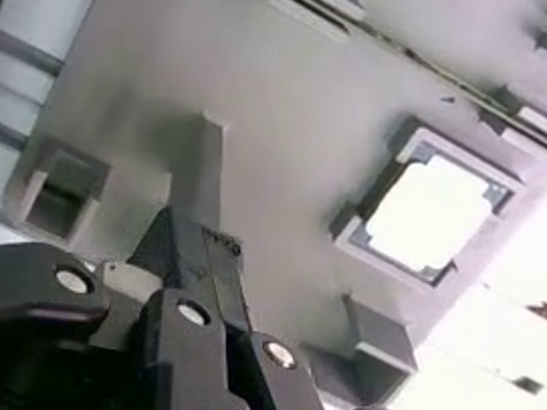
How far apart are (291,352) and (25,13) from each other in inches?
10.18

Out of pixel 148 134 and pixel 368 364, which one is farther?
pixel 368 364

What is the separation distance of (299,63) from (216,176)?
2.96 inches

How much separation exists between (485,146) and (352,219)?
6.5cm

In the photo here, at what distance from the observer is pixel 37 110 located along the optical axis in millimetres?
361

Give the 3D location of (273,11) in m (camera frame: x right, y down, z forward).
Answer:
(-0.001, -0.079, 0.346)

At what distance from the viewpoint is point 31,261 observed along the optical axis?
11.0cm

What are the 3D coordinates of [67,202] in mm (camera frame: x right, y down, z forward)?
(-94, -1, 360)

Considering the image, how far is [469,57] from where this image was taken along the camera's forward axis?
1.180 feet

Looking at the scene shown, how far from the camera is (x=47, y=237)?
1.115ft

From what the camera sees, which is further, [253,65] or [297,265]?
[297,265]

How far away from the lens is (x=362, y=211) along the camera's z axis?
1.232 ft

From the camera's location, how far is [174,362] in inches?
4.02

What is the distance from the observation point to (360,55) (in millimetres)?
356

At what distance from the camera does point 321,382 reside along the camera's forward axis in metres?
0.39

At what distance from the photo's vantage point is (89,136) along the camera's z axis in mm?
361

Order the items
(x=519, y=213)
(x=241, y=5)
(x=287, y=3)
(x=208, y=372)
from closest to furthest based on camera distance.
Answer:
(x=208, y=372)
(x=287, y=3)
(x=241, y=5)
(x=519, y=213)

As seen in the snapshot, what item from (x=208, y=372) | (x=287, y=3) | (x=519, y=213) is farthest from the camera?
(x=519, y=213)

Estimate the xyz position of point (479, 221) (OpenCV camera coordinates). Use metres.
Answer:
(0.089, 0.008, 0.374)

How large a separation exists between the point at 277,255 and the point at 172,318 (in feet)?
0.91

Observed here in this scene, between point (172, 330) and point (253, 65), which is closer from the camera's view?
point (172, 330)

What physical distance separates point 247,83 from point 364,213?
0.259 feet

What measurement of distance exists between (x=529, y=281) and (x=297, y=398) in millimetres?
319
